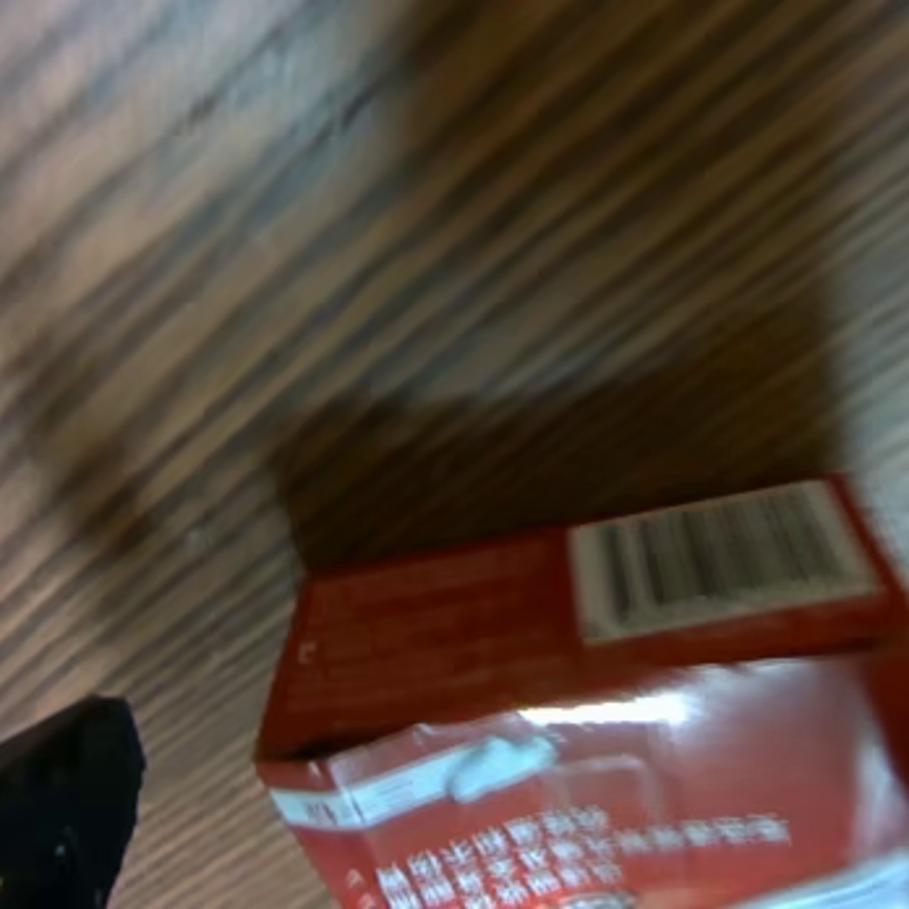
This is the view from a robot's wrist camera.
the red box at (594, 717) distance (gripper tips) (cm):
1.3
